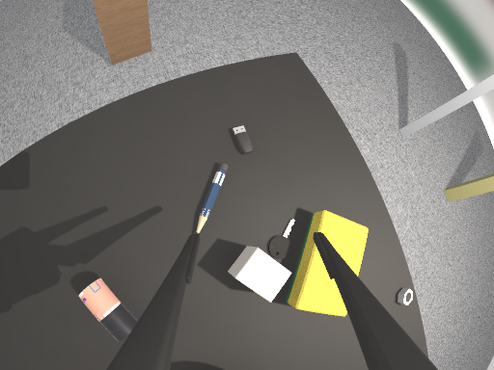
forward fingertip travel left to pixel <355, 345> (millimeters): 22
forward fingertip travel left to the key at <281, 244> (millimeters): 98
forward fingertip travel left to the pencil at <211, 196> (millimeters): 111
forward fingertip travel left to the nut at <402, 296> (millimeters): 65
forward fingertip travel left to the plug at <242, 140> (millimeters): 158
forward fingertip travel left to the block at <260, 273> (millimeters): 45
